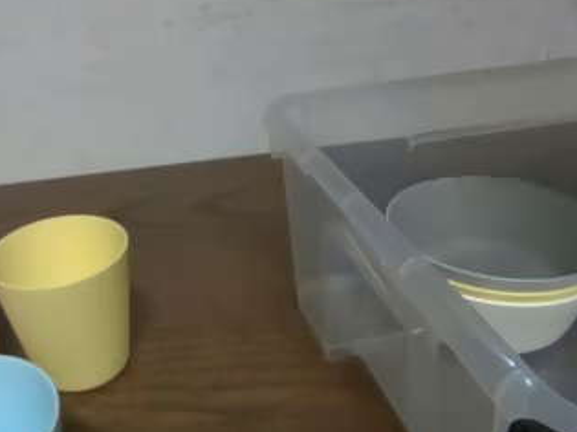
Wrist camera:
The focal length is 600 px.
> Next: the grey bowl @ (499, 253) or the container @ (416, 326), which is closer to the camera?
The container
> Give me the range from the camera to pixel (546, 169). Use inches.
16.9 in
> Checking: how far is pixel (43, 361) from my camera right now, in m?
0.306 m
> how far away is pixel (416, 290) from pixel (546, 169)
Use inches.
10.7 in
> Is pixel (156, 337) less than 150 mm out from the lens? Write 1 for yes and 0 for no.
0
